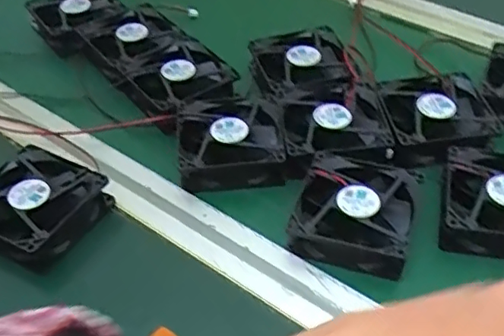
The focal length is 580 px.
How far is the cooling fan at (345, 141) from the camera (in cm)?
45.6
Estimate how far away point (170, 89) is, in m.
0.490
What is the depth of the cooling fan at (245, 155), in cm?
45.7
